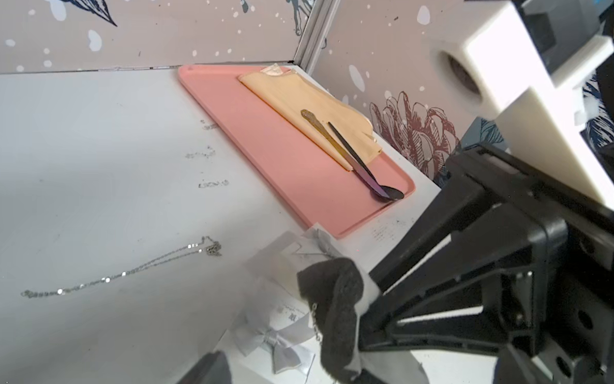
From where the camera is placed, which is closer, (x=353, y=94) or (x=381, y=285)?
(x=381, y=285)

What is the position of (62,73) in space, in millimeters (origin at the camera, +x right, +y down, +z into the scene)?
(-312, -146, 501)

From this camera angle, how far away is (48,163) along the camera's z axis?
1.301ft

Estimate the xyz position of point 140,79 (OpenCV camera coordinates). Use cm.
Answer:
(-24.3, -15.9, 55.7)

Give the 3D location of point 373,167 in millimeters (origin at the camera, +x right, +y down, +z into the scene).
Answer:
(124, -42, 621)

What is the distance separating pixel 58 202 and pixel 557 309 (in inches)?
16.11

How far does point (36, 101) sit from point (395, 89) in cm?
60.7

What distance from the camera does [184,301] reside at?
0.342 m

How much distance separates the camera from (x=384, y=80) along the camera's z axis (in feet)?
2.534

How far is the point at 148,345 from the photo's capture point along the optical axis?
0.308 m

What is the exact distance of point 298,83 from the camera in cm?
72.4

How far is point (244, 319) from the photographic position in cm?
30.6

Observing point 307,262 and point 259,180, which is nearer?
point 307,262

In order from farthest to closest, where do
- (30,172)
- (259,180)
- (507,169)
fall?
(259,180), (30,172), (507,169)

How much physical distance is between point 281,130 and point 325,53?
1.167ft

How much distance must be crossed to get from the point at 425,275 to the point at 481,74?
0.245ft

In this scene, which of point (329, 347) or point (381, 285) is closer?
point (329, 347)

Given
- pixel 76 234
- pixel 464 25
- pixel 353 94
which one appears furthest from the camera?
pixel 353 94

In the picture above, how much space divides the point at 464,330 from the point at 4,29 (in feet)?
1.907

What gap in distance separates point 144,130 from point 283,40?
0.446m

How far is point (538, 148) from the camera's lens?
12.5 centimetres

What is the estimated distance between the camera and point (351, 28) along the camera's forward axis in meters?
0.787

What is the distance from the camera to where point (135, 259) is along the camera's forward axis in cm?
35.5
